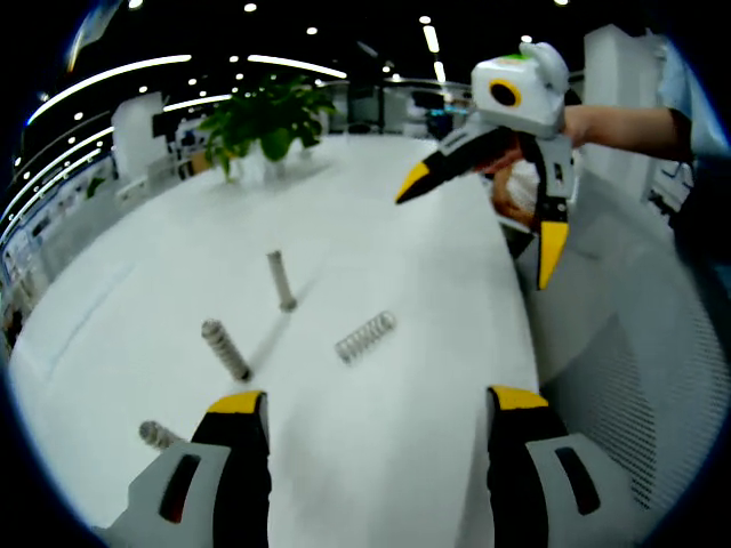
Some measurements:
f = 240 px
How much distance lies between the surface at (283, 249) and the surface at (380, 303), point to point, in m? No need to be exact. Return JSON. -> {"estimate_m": 0.15}
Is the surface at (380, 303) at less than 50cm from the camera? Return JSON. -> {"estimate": true}
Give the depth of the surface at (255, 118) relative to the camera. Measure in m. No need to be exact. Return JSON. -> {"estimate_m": 0.41}
